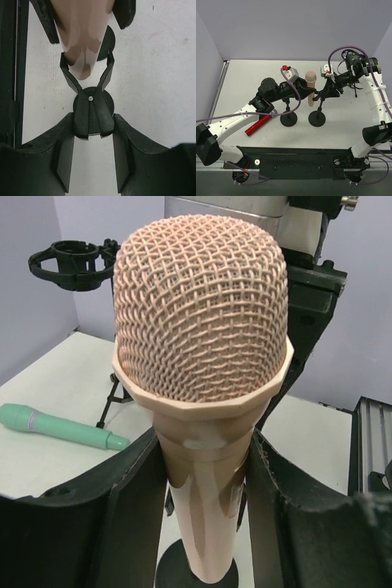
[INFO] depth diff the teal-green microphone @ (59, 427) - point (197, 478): 46 centimeters
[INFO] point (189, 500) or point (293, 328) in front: point (189, 500)
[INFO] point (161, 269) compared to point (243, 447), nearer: point (161, 269)
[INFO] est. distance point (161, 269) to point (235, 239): 2 centimeters
